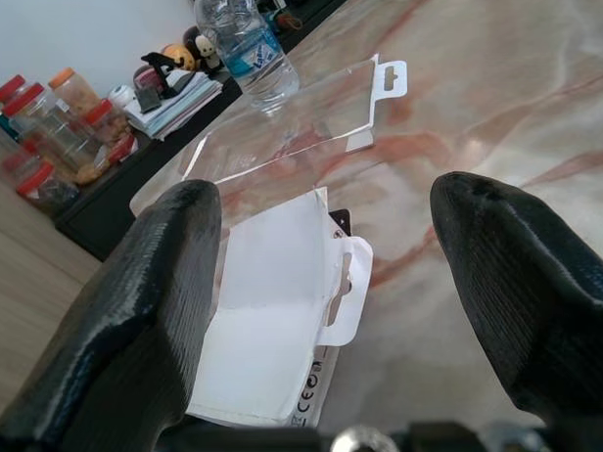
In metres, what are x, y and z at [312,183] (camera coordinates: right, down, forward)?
(0.007, -0.028, 0.259)

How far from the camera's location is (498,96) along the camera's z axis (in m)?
0.220

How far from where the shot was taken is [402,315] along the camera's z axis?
16.2cm

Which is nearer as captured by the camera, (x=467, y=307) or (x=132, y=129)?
(x=467, y=307)

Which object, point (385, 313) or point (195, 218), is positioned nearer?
point (195, 218)

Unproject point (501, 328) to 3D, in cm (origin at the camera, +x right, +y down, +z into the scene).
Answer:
(3.6, 1.8, 7.1)

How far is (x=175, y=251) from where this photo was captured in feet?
0.209

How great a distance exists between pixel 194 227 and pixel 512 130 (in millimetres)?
185

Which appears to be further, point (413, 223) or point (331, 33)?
point (331, 33)

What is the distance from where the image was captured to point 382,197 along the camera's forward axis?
0.215 m

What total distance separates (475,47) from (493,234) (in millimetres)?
247

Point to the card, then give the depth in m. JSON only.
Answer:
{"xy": [269, 310], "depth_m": 0.199}

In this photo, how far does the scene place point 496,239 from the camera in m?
0.070

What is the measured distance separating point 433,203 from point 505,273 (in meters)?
0.037

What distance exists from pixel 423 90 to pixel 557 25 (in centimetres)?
8.4

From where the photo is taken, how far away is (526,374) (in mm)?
66

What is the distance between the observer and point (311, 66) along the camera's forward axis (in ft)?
1.314

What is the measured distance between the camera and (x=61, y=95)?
1.006 meters
